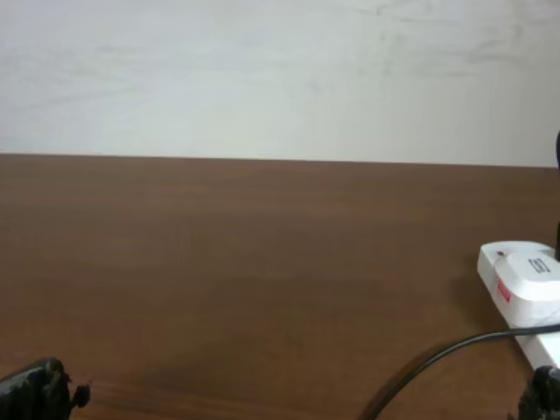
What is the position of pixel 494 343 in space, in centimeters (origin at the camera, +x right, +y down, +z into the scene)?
(15.2, 9.5, 33.1)

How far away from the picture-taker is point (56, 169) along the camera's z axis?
26.22 inches

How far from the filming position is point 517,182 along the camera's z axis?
54.7 cm

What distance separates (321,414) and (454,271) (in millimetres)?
187

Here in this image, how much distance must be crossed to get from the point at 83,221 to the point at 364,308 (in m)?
0.328

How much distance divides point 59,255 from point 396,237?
0.327 meters

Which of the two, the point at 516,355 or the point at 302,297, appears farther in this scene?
the point at 302,297

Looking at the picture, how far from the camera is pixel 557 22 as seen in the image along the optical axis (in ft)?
1.656

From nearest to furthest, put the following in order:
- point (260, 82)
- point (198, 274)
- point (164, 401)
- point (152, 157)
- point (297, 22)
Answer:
point (164, 401)
point (198, 274)
point (297, 22)
point (260, 82)
point (152, 157)

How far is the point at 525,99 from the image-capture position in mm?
548

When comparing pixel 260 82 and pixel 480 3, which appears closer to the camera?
pixel 480 3

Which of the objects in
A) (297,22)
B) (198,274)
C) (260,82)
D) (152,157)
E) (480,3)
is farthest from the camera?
(152,157)

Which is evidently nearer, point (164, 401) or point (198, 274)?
point (164, 401)

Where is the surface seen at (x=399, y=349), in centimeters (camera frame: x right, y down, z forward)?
(8.5, 9.8, 33.4)

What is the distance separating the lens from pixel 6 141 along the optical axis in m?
0.721

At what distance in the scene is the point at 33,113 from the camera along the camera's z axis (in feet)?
2.260

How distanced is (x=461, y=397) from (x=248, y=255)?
0.225m

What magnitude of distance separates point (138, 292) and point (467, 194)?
14.23 inches

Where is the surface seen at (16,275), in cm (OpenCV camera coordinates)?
(-24.0, 6.0, 44.7)

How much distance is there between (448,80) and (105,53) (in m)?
0.431

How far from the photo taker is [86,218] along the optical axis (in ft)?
1.766

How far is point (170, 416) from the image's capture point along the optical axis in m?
0.299

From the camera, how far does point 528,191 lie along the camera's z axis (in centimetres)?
52.7
